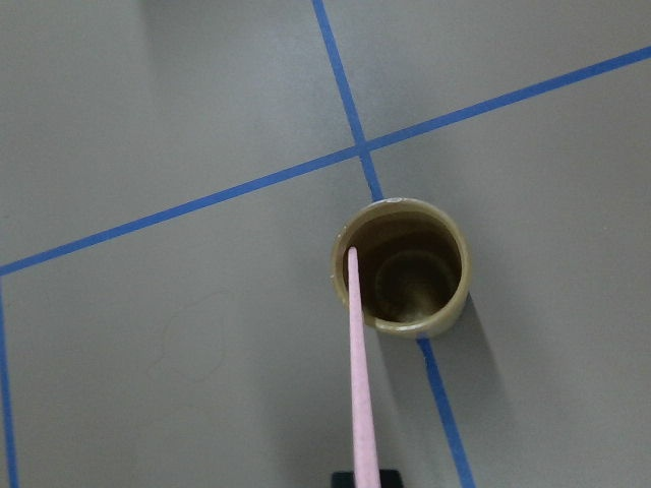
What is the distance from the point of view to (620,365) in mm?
354

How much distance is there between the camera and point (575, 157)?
391 mm

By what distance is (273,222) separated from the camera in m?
0.434

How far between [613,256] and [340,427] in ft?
0.845

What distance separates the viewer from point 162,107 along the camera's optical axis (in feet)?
1.588

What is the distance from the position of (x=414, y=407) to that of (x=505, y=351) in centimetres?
8.5

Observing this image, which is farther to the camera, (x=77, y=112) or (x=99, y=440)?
(x=77, y=112)

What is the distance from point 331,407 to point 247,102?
297mm

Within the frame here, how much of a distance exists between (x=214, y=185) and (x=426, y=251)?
8.37 inches

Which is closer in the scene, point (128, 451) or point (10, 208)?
point (128, 451)

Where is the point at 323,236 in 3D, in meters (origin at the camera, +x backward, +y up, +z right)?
(-0.422, 0.006, -0.003)

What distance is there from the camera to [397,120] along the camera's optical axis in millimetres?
429

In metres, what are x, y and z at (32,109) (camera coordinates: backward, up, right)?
(-0.518, 0.147, -0.326)

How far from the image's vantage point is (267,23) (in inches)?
18.85

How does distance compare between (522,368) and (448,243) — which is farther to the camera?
(522,368)

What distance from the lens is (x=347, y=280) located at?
29.0cm

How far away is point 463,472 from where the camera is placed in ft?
1.186

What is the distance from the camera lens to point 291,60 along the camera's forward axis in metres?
0.464

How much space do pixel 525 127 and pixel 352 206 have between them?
0.163m

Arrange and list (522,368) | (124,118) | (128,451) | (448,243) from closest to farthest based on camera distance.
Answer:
(448,243) → (522,368) → (128,451) → (124,118)

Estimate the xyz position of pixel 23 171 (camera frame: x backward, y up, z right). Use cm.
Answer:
(-50.3, 7.6, -32.5)

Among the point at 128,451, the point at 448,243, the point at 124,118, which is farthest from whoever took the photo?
the point at 124,118

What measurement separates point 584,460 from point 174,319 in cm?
35.4
